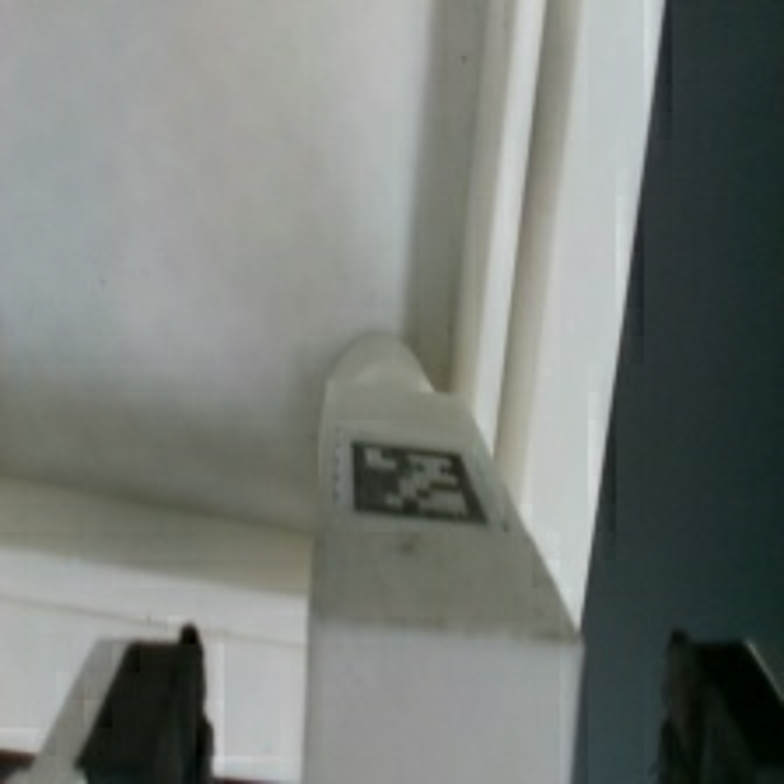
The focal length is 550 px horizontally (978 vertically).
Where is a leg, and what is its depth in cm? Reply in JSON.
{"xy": [414, 491], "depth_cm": 8.7}
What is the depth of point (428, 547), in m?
0.075
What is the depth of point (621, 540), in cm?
17.5
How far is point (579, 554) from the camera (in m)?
0.141
